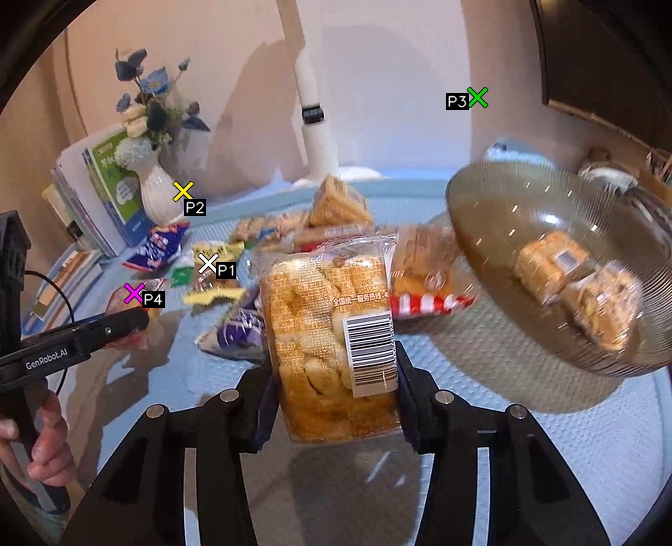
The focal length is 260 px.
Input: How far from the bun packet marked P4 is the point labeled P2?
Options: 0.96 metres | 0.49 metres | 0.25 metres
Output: 0.49 metres
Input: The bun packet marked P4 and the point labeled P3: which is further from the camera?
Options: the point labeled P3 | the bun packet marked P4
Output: the point labeled P3
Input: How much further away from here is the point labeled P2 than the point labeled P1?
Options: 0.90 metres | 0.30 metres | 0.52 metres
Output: 0.30 metres
